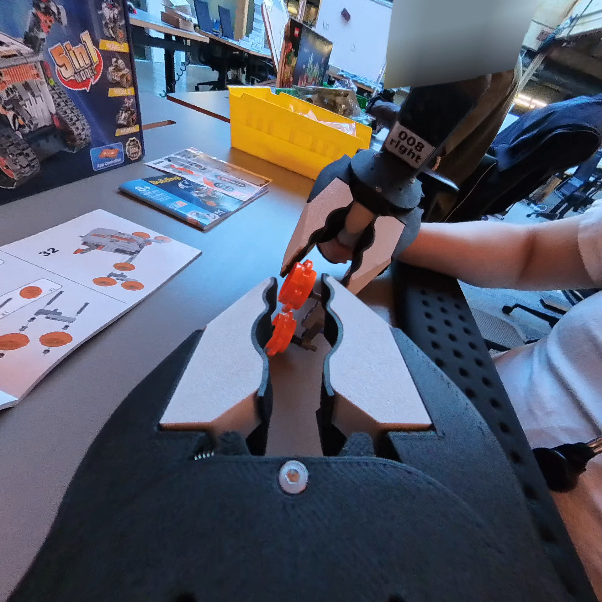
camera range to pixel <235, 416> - 2.6 in
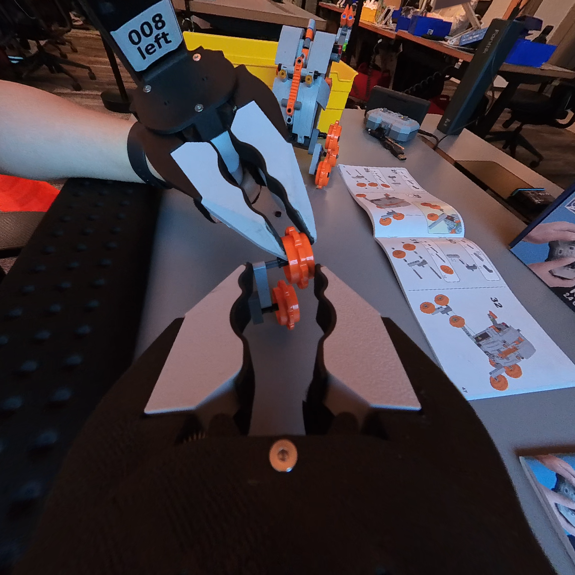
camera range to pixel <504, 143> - 99.4 in
